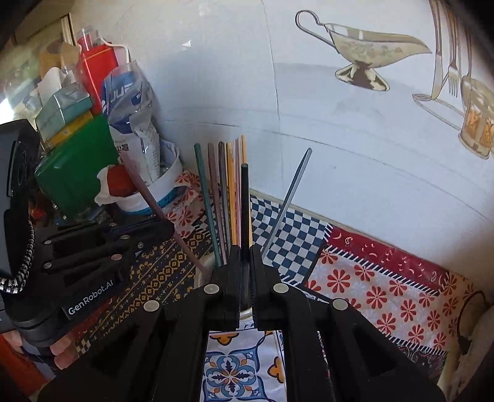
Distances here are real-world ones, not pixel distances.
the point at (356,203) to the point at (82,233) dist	0.312 metres
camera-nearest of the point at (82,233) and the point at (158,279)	The point at (82,233)
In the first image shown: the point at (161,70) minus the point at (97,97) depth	-0.051 metres
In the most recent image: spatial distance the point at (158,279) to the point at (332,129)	0.359 metres
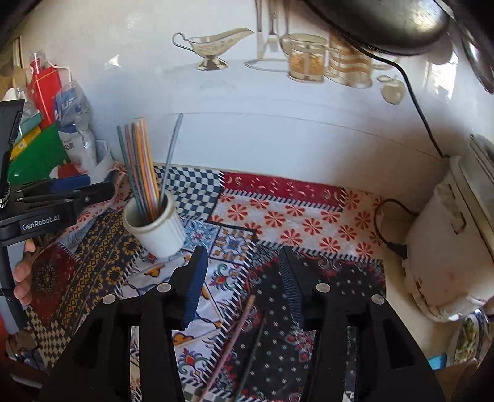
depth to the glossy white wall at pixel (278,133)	0.305 metres
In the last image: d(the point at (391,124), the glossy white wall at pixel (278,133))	0.200 metres
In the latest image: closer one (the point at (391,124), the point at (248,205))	The point at (391,124)
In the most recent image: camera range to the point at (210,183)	0.416 metres
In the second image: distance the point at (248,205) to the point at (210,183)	0.102 metres
